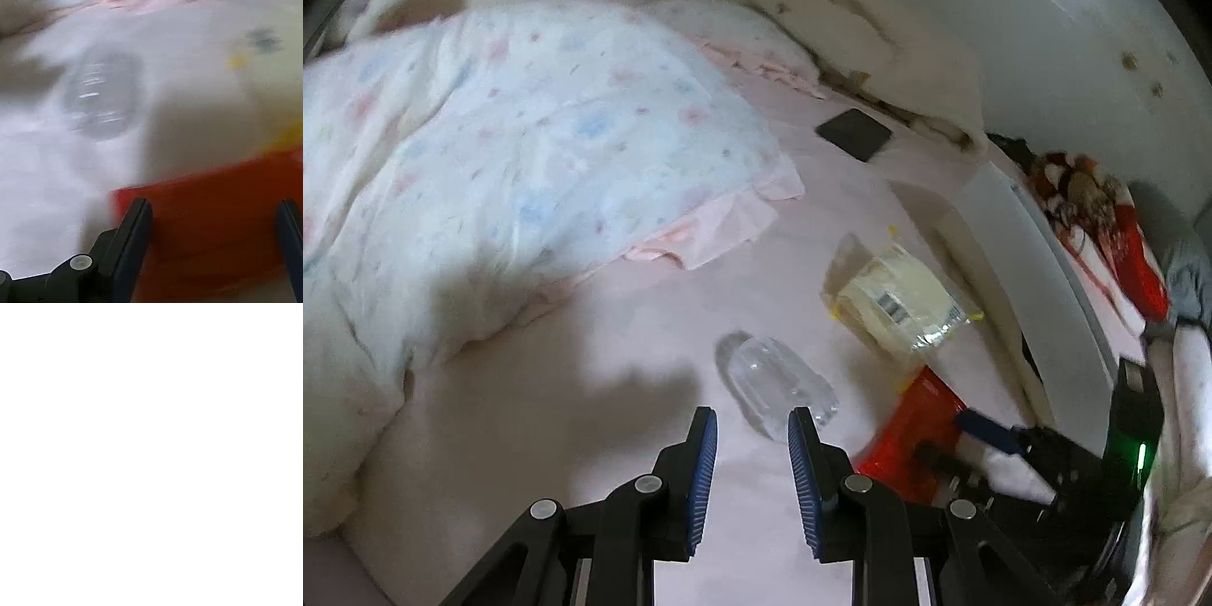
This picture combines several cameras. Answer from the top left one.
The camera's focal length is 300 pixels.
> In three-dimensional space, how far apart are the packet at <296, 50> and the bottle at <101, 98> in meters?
approximately 0.142 m
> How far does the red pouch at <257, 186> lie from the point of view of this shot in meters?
approximately 0.131 m
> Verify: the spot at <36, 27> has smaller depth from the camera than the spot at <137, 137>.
no
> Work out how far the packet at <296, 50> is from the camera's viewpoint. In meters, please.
approximately 0.188 m
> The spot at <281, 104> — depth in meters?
approximately 0.166 m
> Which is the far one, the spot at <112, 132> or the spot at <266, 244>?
the spot at <112, 132>
